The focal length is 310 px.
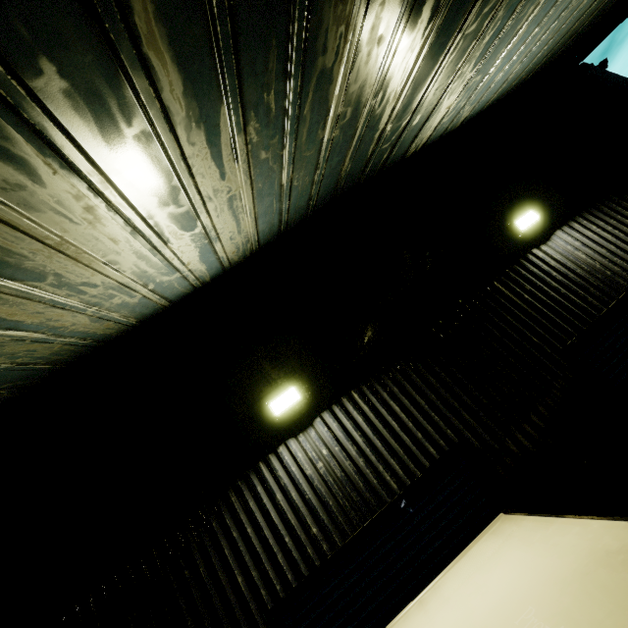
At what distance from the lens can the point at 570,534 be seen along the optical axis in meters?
2.17

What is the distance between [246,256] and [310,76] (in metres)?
2.69

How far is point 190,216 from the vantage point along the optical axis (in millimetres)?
2791

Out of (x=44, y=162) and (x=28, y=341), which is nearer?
(x=44, y=162)

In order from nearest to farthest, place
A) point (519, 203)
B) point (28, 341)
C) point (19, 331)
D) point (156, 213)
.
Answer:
1. point (156, 213)
2. point (19, 331)
3. point (28, 341)
4. point (519, 203)

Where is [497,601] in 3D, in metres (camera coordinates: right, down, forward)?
(1.25, 1.97, 2.14)

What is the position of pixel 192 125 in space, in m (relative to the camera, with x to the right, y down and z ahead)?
(-0.75, -1.17, 1.94)

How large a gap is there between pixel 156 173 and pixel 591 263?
623cm

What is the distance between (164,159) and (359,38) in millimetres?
1582

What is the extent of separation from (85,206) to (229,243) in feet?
6.18

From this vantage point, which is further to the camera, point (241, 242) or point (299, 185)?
point (241, 242)

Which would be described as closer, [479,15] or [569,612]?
[569,612]

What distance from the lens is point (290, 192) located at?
3637mm

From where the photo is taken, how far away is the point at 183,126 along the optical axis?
6.25 ft

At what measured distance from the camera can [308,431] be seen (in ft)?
14.2

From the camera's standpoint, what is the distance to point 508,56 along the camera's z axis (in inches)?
162

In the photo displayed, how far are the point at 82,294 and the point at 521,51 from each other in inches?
240

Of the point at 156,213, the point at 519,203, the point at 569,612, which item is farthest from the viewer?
the point at 519,203

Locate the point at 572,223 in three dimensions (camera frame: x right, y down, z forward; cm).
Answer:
(446, -157, 542)

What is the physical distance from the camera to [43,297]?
2.51 metres

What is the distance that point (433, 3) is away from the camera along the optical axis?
233 centimetres

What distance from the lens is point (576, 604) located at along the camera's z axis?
158cm

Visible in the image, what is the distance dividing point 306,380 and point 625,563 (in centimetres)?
352
